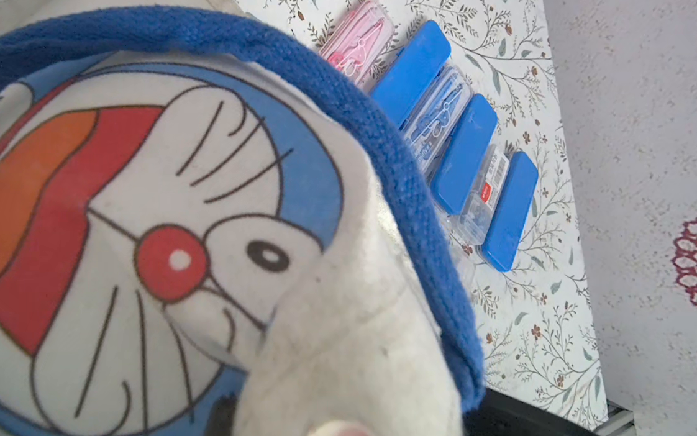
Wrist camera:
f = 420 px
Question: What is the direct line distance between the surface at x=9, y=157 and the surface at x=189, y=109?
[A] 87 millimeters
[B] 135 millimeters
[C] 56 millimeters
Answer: [C]

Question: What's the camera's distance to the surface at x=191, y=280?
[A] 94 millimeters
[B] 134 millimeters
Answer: [A]

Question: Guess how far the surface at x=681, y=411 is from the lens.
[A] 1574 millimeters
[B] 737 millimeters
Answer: [B]

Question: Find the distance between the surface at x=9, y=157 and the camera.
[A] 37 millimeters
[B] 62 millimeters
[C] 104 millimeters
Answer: [C]

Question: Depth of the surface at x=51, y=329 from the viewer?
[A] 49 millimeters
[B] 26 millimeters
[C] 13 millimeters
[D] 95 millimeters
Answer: [D]

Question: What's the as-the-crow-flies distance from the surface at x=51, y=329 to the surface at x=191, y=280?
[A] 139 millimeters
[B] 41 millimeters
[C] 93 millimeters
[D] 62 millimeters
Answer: [B]

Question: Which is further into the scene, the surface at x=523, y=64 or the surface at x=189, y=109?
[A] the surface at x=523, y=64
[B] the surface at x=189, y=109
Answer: [A]

